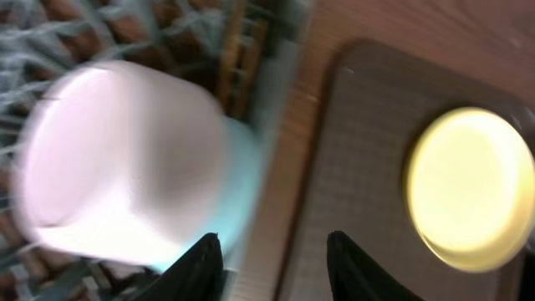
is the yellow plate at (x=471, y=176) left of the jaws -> no
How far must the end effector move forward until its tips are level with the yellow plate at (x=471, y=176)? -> The forward offset of the yellow plate at (x=471, y=176) from the gripper's fingertips along the approach axis is 21.9 centimetres.
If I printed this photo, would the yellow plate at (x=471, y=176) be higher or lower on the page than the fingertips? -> In the photo, the yellow plate at (x=471, y=176) appears higher than the fingertips.
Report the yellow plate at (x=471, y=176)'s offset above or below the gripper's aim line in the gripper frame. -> The up/down move of the end effector in its own frame that lines it up with the yellow plate at (x=471, y=176) is 10.4 centimetres down.
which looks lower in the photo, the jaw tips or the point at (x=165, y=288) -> The point at (x=165, y=288) is lower in the photo.
